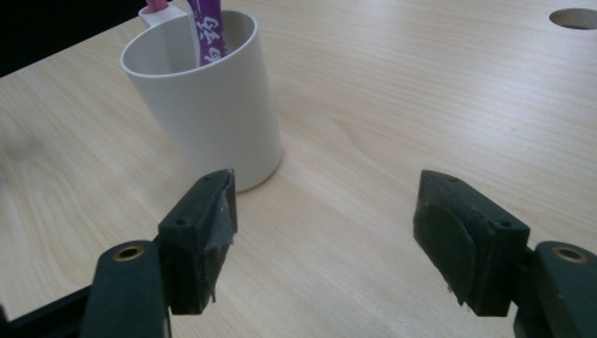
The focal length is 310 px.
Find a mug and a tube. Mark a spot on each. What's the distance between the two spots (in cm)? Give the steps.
Mug: pixel (211, 106), depth ≈ 15.7 cm
Tube: pixel (210, 27), depth ≈ 16.0 cm
Gap across the image ≈ 4.2 cm
Depth gap = 16.0 - 15.7 = 0.3 cm
Distance = sqrt(gap across the image^2 + depth gap^2) = sqrt(4.2^2 + 0.3^2) = 4.2 cm
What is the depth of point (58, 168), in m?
0.27
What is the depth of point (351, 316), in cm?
15.1
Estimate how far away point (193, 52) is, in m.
0.20
